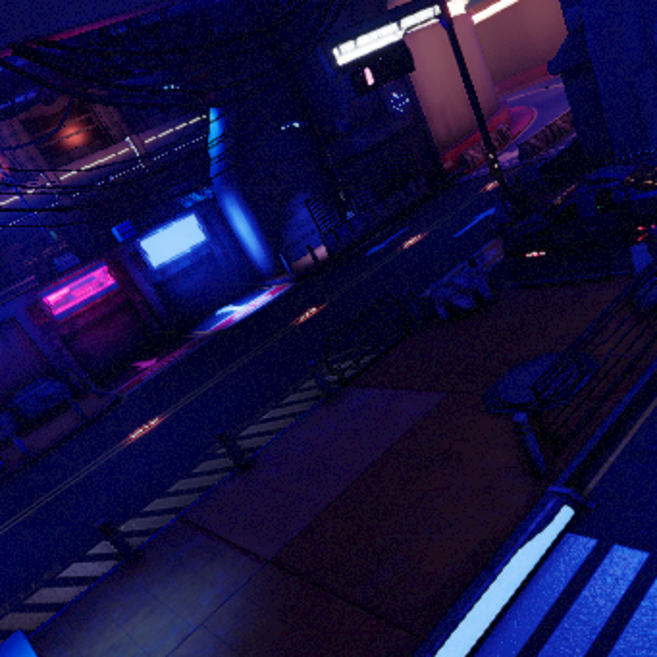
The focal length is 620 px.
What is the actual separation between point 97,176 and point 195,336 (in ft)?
39.6

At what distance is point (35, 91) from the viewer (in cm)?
2668

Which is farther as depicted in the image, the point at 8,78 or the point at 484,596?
the point at 8,78

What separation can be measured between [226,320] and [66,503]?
14103 millimetres

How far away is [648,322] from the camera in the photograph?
11098mm

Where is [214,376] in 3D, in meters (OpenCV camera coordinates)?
(-3.91, 1.88, 22.76)

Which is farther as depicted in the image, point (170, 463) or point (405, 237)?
point (405, 237)

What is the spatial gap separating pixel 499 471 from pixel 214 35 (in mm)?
27476

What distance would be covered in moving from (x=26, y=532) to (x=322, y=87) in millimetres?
25827

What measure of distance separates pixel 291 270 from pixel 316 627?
83.8 feet

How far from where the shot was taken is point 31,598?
13.5 meters

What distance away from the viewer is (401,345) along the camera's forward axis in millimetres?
16164

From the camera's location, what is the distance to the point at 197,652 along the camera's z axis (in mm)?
8707

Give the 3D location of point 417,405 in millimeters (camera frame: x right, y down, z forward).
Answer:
(1865, 1635, 12587)

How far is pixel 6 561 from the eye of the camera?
16104mm

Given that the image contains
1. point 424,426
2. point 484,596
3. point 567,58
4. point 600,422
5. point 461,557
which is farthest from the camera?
point 567,58

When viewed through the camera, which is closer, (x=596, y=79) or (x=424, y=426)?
(x=424, y=426)

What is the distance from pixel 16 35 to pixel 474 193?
74.8 ft

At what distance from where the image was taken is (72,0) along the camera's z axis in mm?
12072

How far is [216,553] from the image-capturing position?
11020mm

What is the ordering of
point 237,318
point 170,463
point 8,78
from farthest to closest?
point 237,318 > point 8,78 > point 170,463

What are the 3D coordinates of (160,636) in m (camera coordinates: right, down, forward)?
(-2.64, 4.89, 9.51)

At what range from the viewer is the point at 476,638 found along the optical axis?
21.6 ft
